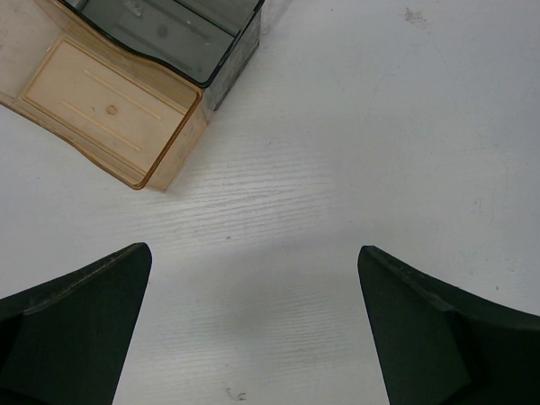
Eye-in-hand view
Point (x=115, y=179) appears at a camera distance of 29 cm.
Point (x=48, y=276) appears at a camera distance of 28 cm.
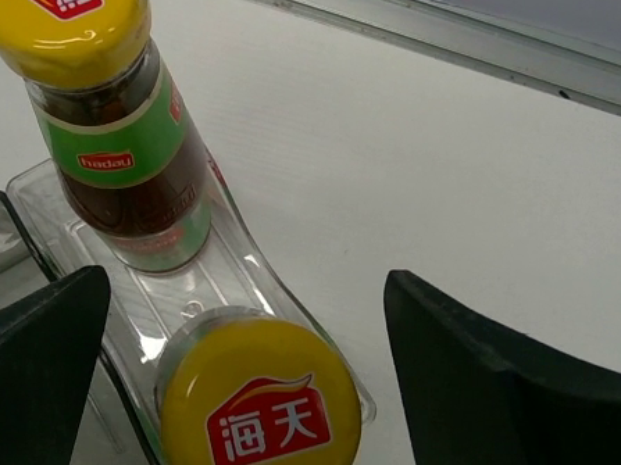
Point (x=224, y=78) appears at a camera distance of 31 cm.
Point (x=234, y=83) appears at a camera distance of 31 cm.
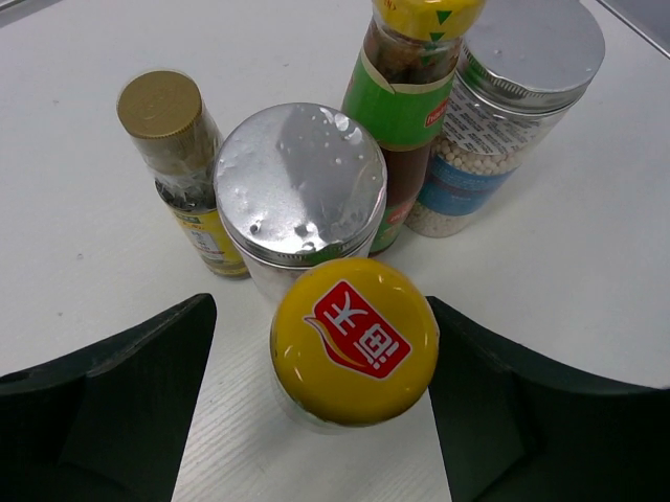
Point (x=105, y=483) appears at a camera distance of 8 cm.
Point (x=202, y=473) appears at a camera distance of 23 cm.
